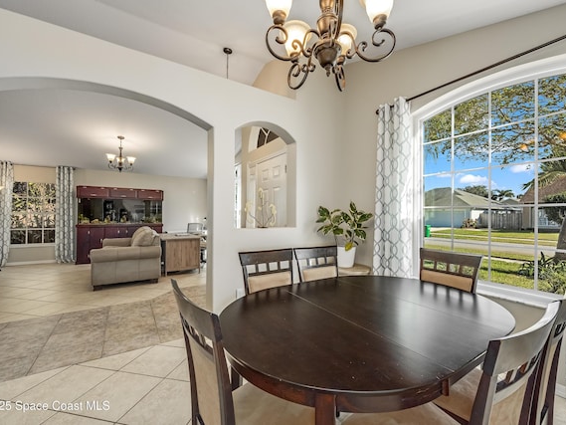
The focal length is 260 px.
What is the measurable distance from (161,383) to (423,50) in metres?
3.83

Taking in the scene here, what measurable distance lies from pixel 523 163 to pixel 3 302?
6.48m

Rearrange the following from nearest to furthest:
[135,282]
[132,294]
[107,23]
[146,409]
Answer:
[146,409]
[107,23]
[132,294]
[135,282]

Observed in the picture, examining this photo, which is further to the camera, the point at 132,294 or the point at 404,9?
the point at 132,294

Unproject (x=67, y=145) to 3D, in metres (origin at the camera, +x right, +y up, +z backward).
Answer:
(-4.69, 1.46, -5.80)

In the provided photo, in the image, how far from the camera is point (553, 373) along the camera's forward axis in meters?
1.05

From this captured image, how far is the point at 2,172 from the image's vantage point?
21.6ft

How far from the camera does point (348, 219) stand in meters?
2.87

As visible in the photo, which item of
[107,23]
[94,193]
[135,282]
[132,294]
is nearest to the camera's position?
[107,23]

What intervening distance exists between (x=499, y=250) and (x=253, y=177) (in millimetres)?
3549

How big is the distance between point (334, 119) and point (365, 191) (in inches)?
41.2

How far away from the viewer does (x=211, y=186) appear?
2.52 meters

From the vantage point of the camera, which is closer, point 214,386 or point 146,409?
point 214,386

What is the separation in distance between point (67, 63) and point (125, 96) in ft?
1.30

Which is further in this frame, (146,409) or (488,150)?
(488,150)

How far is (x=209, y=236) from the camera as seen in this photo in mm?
2539

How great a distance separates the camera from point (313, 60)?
3.10m

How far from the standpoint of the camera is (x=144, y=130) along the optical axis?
16.7 ft

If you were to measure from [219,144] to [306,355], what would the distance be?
211cm

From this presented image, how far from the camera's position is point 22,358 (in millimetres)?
2329

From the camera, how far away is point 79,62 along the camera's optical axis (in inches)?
77.7

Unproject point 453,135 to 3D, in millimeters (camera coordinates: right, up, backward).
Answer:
(1708, 765, -2476)

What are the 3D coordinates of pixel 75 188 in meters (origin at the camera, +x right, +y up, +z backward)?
(-5.78, 0.67, -7.41)
